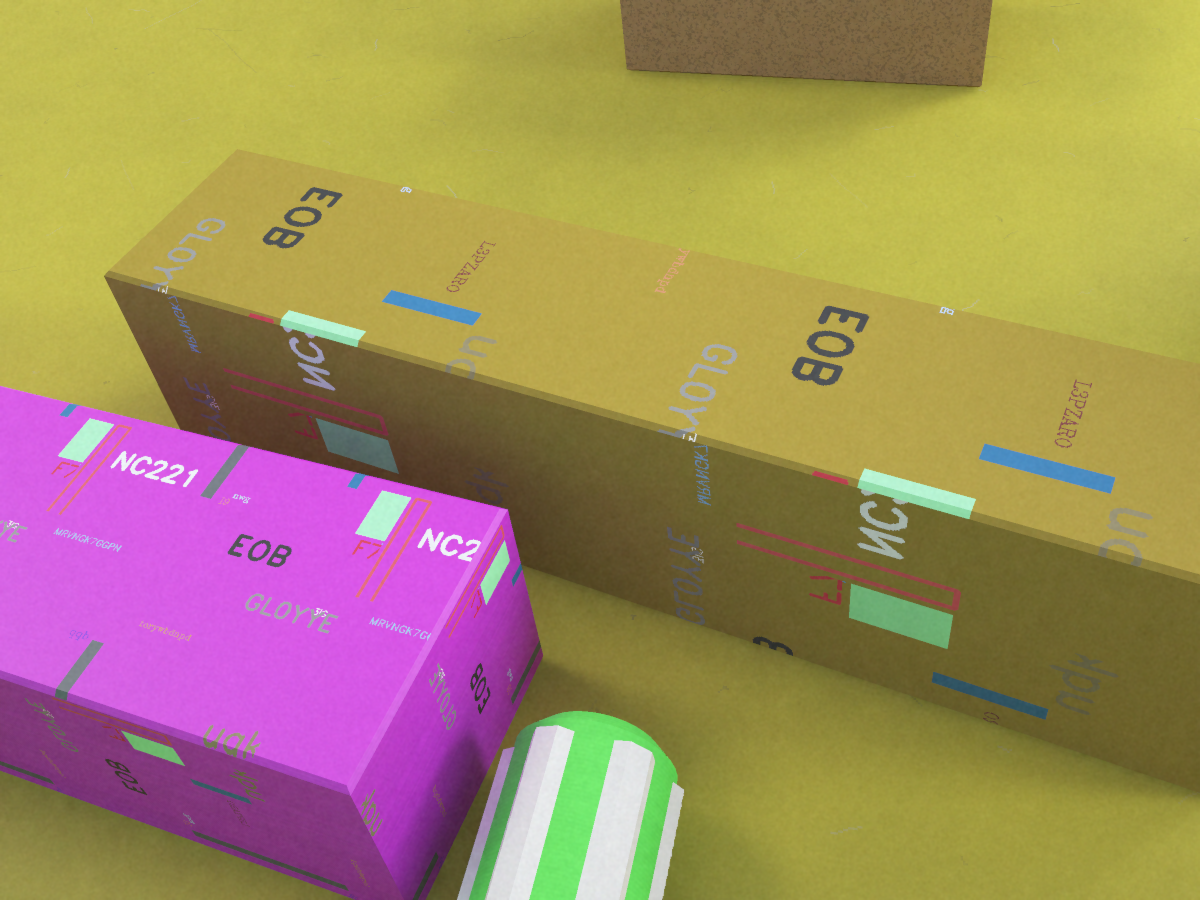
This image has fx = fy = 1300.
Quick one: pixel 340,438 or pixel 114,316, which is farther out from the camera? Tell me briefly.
Pixel 114,316, I'd say.
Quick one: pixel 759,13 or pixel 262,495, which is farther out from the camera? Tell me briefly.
Pixel 759,13, I'd say.
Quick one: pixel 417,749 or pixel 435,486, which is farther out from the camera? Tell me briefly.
Pixel 435,486, I'd say.
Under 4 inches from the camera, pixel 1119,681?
no
